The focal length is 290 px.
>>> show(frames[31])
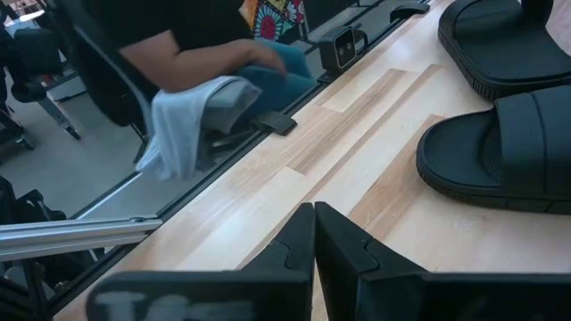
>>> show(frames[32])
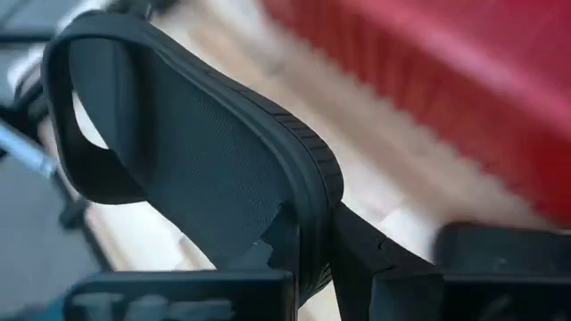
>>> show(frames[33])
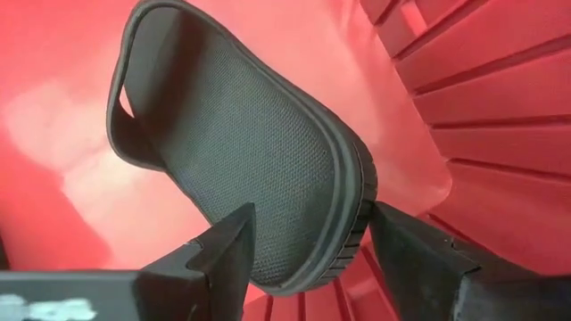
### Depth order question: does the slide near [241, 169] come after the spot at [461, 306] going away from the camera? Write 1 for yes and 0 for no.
1

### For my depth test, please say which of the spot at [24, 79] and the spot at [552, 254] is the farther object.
spot at [24, 79]

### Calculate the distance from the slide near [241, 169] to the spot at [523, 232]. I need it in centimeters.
16.6

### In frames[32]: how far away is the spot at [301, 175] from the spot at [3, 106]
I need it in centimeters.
65.4

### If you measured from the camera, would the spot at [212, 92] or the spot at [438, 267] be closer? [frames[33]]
spot at [438, 267]

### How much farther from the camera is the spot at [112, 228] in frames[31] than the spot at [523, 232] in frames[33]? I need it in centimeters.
9.1

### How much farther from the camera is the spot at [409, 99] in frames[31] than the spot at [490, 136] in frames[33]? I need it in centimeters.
15.1

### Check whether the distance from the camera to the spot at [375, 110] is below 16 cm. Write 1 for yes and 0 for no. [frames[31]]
0

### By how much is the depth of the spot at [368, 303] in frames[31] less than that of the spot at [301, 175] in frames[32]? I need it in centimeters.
3.3

